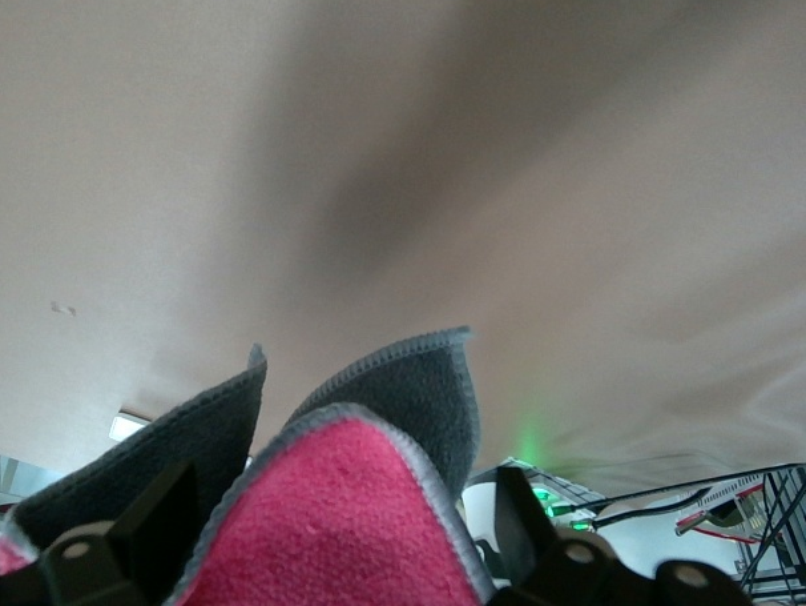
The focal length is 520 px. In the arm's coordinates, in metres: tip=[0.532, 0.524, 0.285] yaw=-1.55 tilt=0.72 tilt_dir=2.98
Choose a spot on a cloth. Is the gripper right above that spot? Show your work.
Cloth: at (341, 526)
Where the gripper would land: (349, 476)
Error right in the image ≈ 0.000 m
Error up in the image ≈ 0.003 m
Image right, in the arm's axes = (cos(yaw), sin(yaw)) = (cos(-1.55), sin(-1.55)) = (0.021, -1.000)
Image up, in the arm's axes = (-sin(yaw), cos(yaw)) = (1.000, 0.021)
Move = error right × image right + error up × image up = 0.000 × (0.021, -1.000) + 0.003 × (1.000, 0.021) = (0.003, 0.000) m
Target = tip + move = (0.532, 0.524) + (0.003, 0.000) = (0.535, 0.524) m
Length of the move = √(0.003² + 0.000²) = 0.003 m
Lined up (within 0.02 m)? 0.003 < 0.02, so yes
